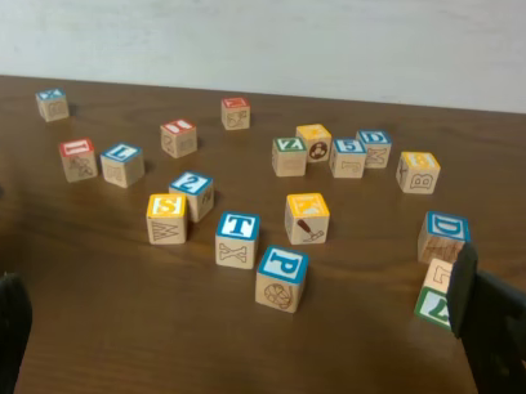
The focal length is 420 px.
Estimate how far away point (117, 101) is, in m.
0.588
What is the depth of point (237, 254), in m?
0.318
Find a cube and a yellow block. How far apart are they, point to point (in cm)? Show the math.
Cube: at (282, 267), depth ≈ 28.4 cm
Yellow block: at (168, 205), depth ≈ 34.5 cm
Gap across the image ≈ 9.5 cm
Depth gap = 34.5 - 28.4 = 6.1 cm
Total distance = √(gap across the image² + depth gap²) = √(9.5² + 6.1²) = 11.3 cm
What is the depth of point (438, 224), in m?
0.330
